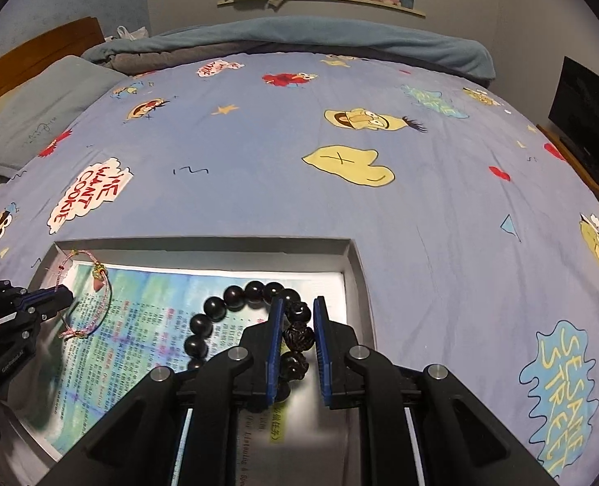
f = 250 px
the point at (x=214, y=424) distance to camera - 4.4 centimeters.
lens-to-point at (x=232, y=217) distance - 21.8 centimeters.
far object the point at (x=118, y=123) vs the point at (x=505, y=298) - The point at (x=118, y=123).
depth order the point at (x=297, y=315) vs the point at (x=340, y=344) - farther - The point at (x=297, y=315).
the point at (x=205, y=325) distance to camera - 14.6 centimeters.
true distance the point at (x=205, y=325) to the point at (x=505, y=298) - 23.0 centimeters.
